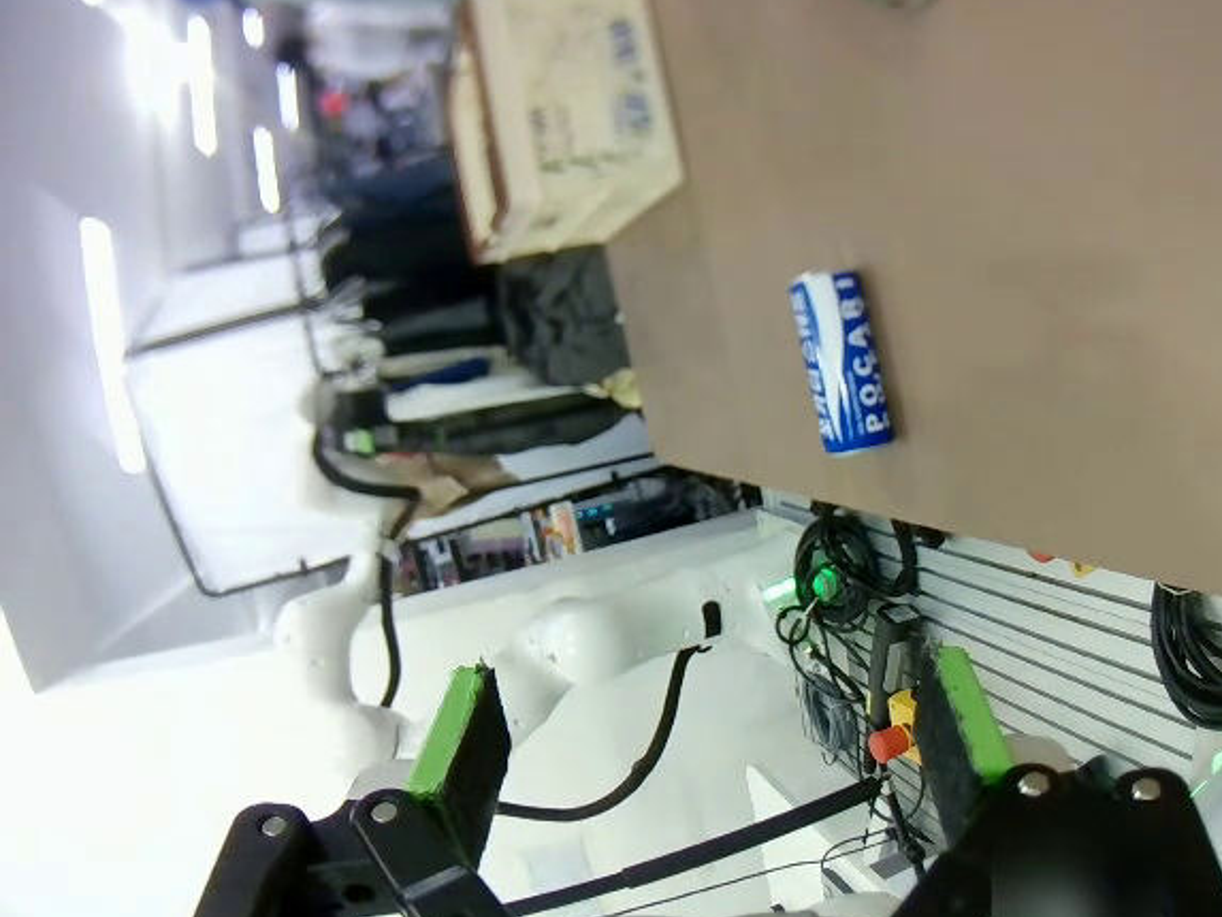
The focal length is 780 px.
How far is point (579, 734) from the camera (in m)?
1.735
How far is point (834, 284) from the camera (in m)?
0.540
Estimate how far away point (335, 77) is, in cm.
225.4
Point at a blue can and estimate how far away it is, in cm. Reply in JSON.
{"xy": [843, 361], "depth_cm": 54.1}
